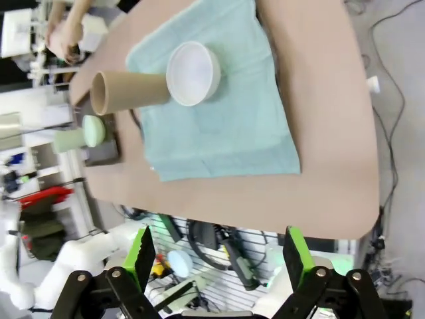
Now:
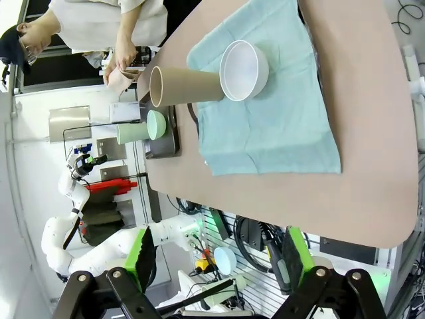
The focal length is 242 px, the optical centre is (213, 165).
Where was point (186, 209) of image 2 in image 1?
[133, 215]
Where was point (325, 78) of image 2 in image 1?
[283, 81]
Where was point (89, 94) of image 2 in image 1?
[19, 99]
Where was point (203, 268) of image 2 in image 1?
[159, 273]
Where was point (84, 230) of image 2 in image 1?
[30, 245]
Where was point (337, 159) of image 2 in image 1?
[296, 160]
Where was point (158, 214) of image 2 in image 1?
[99, 220]
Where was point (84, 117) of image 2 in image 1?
[15, 125]
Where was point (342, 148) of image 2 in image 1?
[301, 149]
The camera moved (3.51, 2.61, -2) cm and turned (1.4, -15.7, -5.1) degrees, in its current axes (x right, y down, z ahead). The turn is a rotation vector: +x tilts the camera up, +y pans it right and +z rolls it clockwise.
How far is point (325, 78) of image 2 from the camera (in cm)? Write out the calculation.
Match in image 1: (283, 81)
Lens distortion: too large to triangulate
Estimated depth ~ 33.2 cm
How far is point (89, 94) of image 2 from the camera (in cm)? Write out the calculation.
Match in image 1: (19, 99)
Lens distortion: too large to triangulate
Estimated depth ~ 395.1 cm
